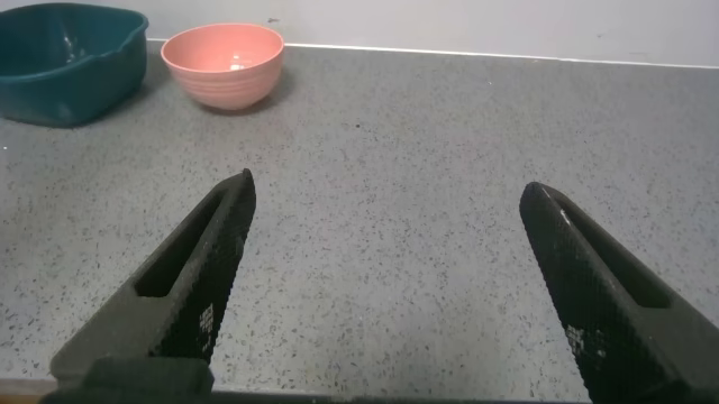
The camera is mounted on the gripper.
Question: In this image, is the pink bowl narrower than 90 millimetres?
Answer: no

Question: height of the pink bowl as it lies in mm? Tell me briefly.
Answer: I'd say 70 millimetres.

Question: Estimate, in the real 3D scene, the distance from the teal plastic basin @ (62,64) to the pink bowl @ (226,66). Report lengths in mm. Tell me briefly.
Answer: That's roughly 251 millimetres.

